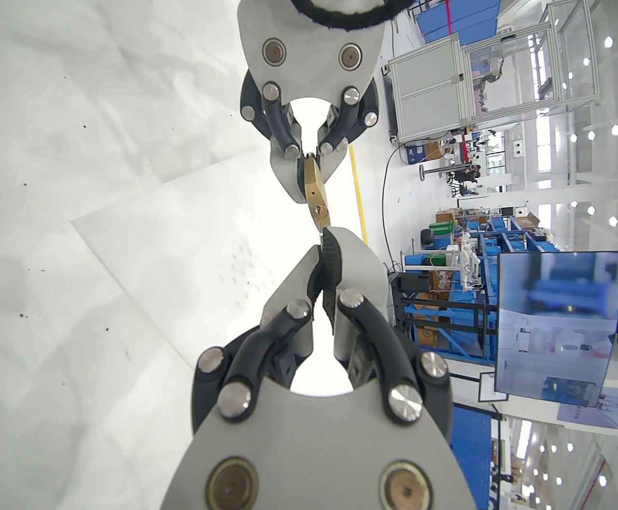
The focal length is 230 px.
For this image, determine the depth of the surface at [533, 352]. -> 6.0 feet
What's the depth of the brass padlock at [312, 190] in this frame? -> 0.5 feet
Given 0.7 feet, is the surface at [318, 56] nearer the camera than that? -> yes
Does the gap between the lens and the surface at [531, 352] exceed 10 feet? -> no
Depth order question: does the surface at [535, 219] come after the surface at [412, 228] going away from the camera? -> yes
